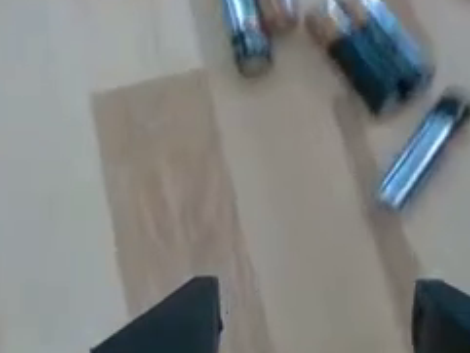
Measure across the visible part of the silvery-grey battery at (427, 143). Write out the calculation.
True size ≈ 5.3 cm
Endpoints: (383, 203), (466, 92)
Apparent size = √((466 - 383)² + (203 - 92)²) = 139 px
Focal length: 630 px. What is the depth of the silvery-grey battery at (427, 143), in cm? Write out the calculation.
Depth = focal length · true size / apparent size = 630 · 5.3 / 139 = 24.0 cm
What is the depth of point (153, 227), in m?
0.23
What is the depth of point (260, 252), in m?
0.22
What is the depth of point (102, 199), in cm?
23.3
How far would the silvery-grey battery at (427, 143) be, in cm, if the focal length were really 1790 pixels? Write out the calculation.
Depth = focal length · true size / apparent size = 1790 · 5.3 / 139 = 68.3 cm
